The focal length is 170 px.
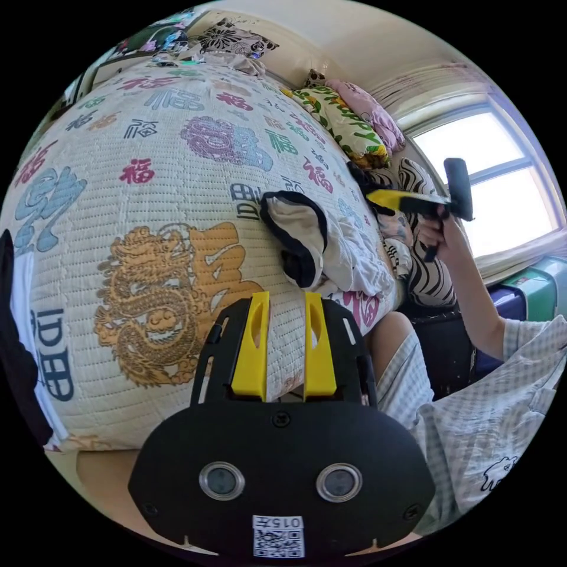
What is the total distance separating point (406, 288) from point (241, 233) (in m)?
0.971

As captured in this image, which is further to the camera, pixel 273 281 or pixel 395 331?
pixel 395 331

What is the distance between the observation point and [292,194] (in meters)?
0.239

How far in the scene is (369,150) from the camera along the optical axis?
84.0 cm

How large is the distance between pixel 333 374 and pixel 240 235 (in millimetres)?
210

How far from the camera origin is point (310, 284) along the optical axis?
0.801 feet

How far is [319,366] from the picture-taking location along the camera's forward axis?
0.228 ft

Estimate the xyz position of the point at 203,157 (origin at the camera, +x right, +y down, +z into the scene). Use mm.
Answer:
(-137, -221, 204)

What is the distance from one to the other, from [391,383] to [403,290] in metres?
0.594

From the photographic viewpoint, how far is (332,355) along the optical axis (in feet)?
0.242

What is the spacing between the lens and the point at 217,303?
184 mm

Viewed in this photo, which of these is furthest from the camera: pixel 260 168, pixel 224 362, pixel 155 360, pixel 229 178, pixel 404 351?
pixel 404 351

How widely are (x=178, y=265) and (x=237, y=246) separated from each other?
0.271 feet

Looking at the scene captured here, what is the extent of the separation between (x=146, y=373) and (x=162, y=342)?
0.117ft

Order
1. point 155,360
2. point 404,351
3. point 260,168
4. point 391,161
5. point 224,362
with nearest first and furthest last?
point 224,362
point 155,360
point 260,168
point 404,351
point 391,161

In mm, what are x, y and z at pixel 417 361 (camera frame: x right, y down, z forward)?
(413, 226, 390)

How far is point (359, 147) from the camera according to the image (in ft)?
2.715

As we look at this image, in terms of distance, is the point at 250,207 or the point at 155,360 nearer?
the point at 155,360

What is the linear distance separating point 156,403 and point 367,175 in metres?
1.166

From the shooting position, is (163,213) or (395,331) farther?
(395,331)

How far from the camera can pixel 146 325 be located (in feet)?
0.416

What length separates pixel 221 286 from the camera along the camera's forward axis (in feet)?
0.630

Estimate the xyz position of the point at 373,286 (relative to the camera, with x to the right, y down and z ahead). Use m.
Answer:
(0.253, -0.007, 0.435)
